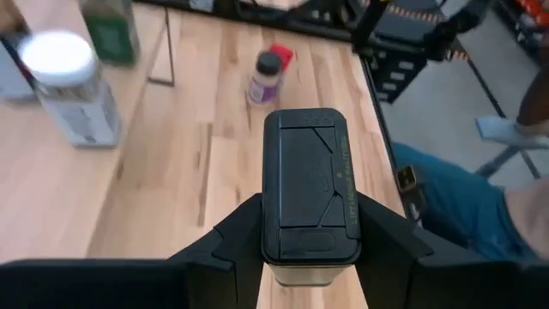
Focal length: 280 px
The real-world width of the white-lidded jar located at column 57, row 56 is close to 2.0 inches.
The estimated depth of the white-lidded jar located at column 57, row 56 from the camera is 8.1 inches.
The maximum extent of the white-lidded jar located at column 57, row 56 is roughly 4.3 inches.
